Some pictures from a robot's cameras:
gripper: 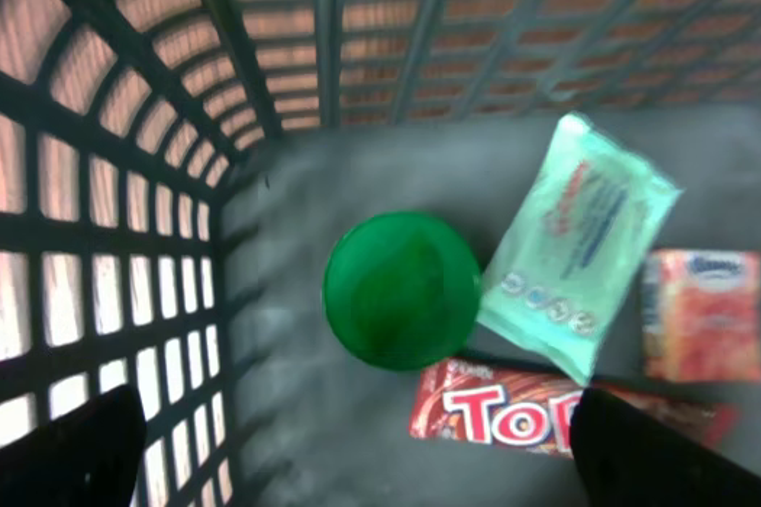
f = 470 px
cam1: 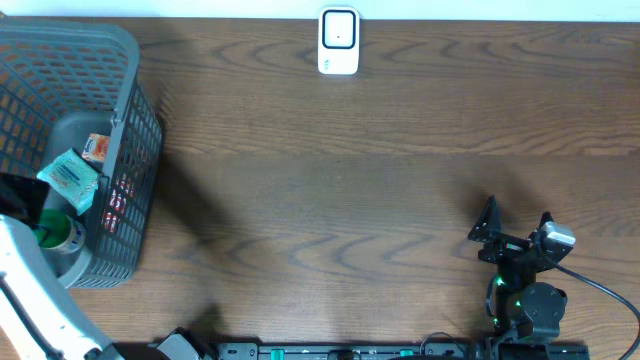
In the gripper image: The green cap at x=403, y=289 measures 6.4 cm across.
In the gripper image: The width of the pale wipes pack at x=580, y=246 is 7.3 cm.
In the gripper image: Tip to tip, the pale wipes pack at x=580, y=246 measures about 12.8 cm.
